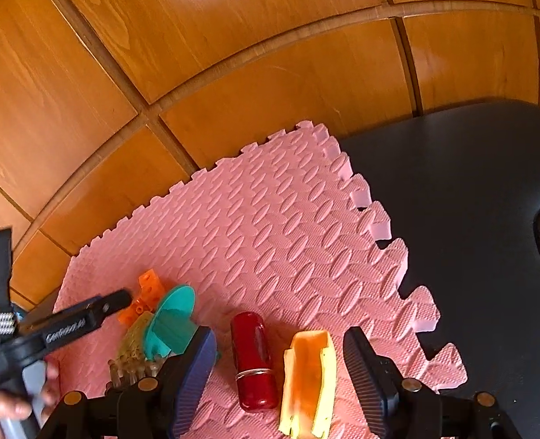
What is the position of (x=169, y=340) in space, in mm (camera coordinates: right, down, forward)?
(-80, 92, 187)

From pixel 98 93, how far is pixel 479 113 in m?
0.564

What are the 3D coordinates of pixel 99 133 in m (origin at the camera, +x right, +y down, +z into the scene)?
(-0.274, -0.149, 0.360)

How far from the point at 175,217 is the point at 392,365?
34.4 cm

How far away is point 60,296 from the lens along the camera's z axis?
413 mm

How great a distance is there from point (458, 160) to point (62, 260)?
784 millimetres

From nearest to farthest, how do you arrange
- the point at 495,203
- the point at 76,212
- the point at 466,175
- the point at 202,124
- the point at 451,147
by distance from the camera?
the point at 495,203, the point at 466,175, the point at 451,147, the point at 202,124, the point at 76,212

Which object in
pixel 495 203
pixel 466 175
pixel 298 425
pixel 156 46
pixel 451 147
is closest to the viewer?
pixel 298 425

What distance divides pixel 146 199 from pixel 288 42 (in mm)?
350

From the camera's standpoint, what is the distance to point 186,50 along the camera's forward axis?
30.8 centimetres

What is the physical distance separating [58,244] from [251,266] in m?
0.534

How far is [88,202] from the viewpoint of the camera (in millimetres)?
436

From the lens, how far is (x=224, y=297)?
234 millimetres

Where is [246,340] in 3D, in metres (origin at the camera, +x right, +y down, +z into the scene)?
(-0.017, 0.081, 0.169)

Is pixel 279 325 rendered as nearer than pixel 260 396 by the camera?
No

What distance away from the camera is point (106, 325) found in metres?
0.286

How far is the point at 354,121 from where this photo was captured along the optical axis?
1.325 ft

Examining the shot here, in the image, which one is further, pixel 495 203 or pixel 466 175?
pixel 466 175

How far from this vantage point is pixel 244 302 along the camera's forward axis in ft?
0.726

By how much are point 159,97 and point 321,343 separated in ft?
1.239

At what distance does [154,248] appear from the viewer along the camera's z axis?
0.343 metres

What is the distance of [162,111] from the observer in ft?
1.191

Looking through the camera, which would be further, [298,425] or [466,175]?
[466,175]
